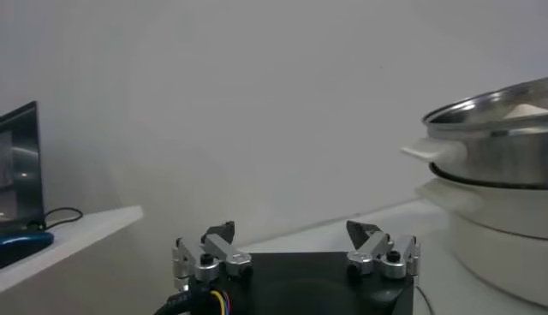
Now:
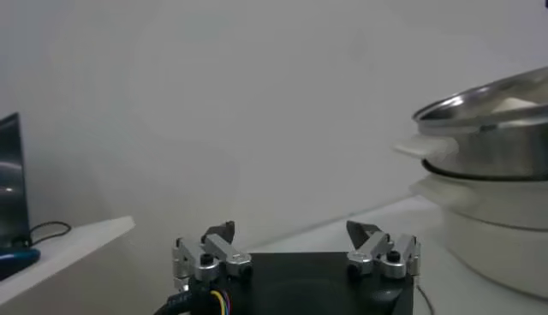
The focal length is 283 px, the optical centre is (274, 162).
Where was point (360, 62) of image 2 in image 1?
[372, 63]
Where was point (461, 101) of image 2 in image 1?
[472, 105]
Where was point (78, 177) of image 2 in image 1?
[90, 166]
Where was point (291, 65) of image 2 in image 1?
[303, 63]
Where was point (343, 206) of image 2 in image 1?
[349, 206]
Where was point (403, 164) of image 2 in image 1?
[411, 167]
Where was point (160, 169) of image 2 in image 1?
[170, 161]
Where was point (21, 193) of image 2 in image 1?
[37, 179]
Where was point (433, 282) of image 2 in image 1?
[435, 286]
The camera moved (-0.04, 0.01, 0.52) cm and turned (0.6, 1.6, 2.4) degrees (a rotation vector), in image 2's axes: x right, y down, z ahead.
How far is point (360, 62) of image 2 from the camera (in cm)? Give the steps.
Same point in image 1: (372, 63)
Lens distortion: small
Corrected for the turn = (372, 63) rotated by (-0.6, -1.6, -2.4) degrees = (359, 63)
Disparity in x = 359 - 360 = -1 px, too small to triangulate
Depth by eye ≈ 62.2 cm
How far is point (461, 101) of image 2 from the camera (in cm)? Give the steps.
Same point in image 1: (472, 105)
Lens distortion: small
Corrected for the turn = (472, 105) rotated by (-0.6, -1.6, -2.4) degrees = (458, 101)
Disparity in x = 458 - 461 = -3 px, too small to triangulate
Depth by eye ≈ 45.1 cm
